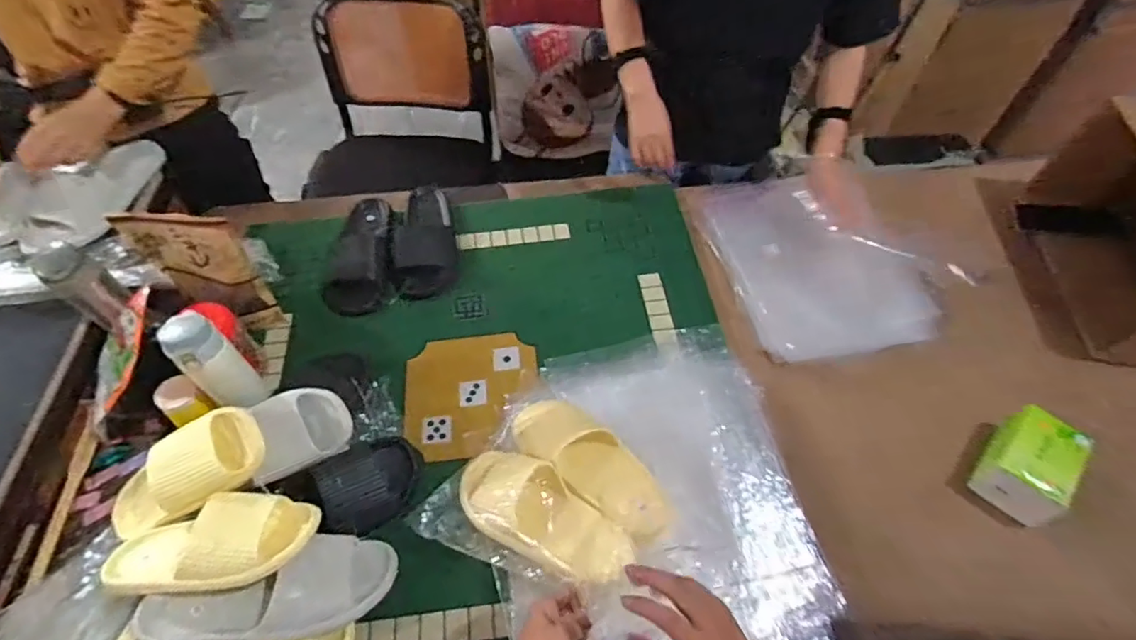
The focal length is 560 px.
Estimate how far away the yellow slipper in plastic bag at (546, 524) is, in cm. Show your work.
Opposite edges: (464, 469), (631, 563)
Actual size across the view ≈ 24.1 cm
Size in pixels = √((631 - 464)² + (563 - 469)²) = 192 px
Depth = focal length × actual size / size in pixels = 560 × 24.1 / 192 = 70.3 cm
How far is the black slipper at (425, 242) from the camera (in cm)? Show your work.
Opposite edges: (419, 187), (429, 298)
Actual size across the view ≈ 21.6 cm
Size in pixels = √((429 - 419)² + (298 - 187)²) = 111 px
Depth = focal length × actual size / size in pixels = 560 × 21.6 / 111 = 109.0 cm
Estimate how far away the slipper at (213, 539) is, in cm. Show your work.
Opposite edges: (127, 594), (304, 502)
Actual size across the view ≈ 23.5 cm
Size in pixels = √((304 - 127)² + (594 - 502)²) = 199 px
Depth = focal length × actual size / size in pixels = 560 × 23.5 / 199 = 66.1 cm
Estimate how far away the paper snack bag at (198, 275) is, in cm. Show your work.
Opposite edges: (108, 217), (283, 318)
Actual size across the view ≈ 32.2 cm
Size in pixels = √((283 - 108)² + (318 - 217)²) = 202 px
Depth = focal length × actual size / size in pixels = 560 × 32.2 / 202 = 89.3 cm
